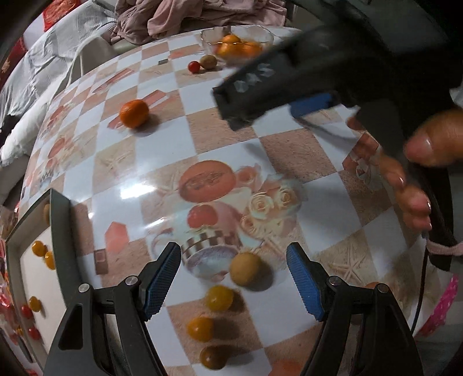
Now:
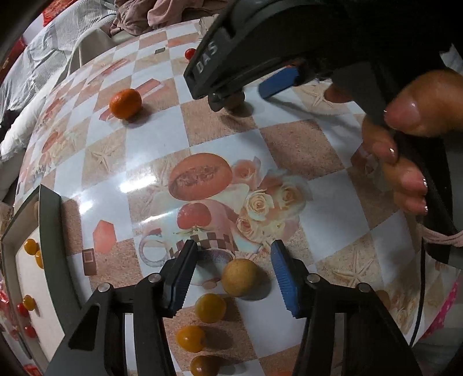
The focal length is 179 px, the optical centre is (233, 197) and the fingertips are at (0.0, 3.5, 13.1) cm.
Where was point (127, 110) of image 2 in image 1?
[136, 119]
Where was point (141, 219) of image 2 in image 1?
[153, 220]
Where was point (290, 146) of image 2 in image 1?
[287, 153]
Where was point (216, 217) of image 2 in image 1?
[222, 217]
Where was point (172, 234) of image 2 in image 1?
[183, 232]
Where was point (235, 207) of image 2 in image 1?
[240, 208]
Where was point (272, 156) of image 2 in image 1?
[271, 162]
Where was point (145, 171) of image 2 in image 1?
[156, 177]
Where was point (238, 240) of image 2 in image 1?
[243, 237]
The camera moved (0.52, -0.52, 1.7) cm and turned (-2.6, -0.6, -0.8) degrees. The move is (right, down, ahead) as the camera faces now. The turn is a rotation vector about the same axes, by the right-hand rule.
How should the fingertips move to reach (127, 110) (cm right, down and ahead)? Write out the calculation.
Match in image 1: (136, 119)
Lens distortion: too large to triangulate
Depth by eye ~ 15.0 cm
Right of the camera ~ -11.4 cm
Down from the camera ~ -9.4 cm
Offset = (right, down, depth) - fingertips = (-11.4, -9.4, 15.0) - (0.0, 3.5, 13.1) = (-11.4, -12.9, 1.9) cm
Between the fingers? no
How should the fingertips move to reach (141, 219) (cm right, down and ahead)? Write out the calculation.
Match in image 1: (153, 220)
Lens distortion: too large to triangulate
Depth by eye ~ 13.2 cm
Right of the camera ~ -7.5 cm
Down from the camera ~ 1.8 cm
Offset = (right, down, depth) - fingertips = (-7.5, 1.8, 13.2) - (0.0, 3.5, 13.1) = (-7.5, -1.7, 0.1) cm
Between the fingers? no
